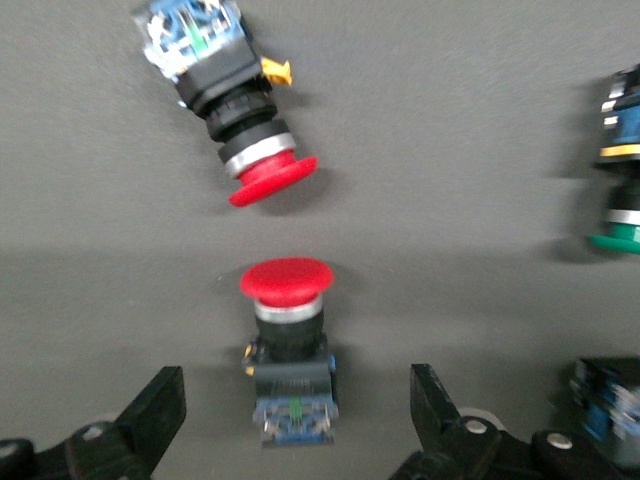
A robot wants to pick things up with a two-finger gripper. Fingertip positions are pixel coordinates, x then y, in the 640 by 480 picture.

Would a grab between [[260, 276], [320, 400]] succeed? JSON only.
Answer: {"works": false, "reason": "too_narrow"}

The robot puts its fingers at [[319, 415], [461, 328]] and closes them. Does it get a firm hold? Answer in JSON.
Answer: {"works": false, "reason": "finger_hits_object"}

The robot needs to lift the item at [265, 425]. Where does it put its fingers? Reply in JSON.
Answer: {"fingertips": [[226, 344], [356, 341]]}

